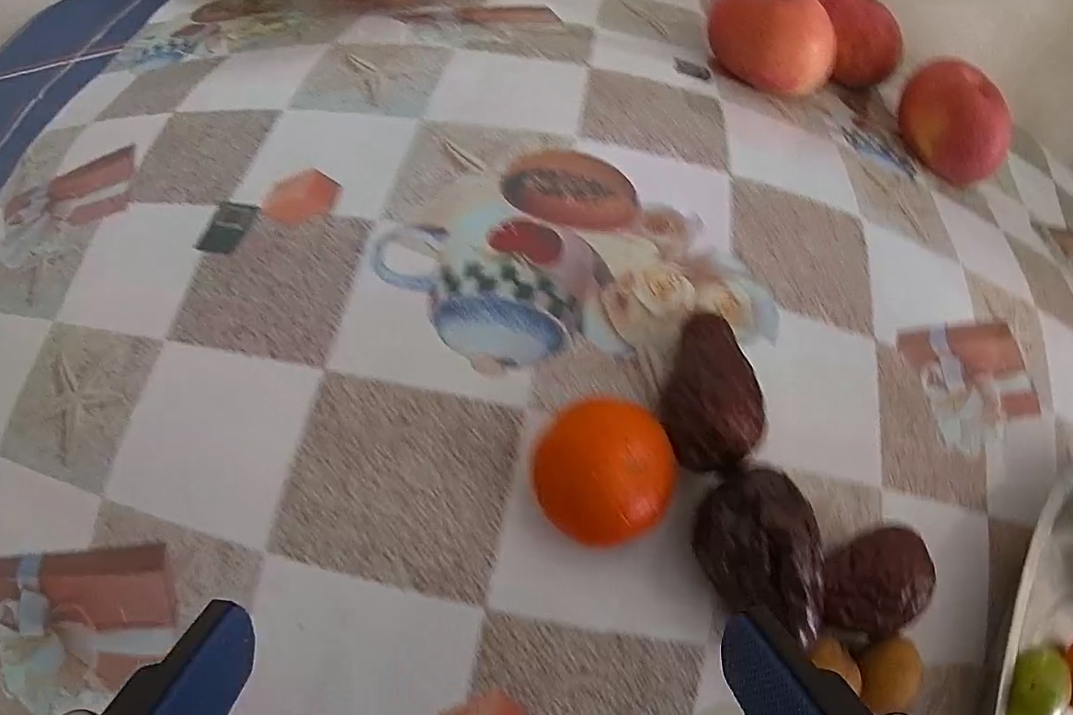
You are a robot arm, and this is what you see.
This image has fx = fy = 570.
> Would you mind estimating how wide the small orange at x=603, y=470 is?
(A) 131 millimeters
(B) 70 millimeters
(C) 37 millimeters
C
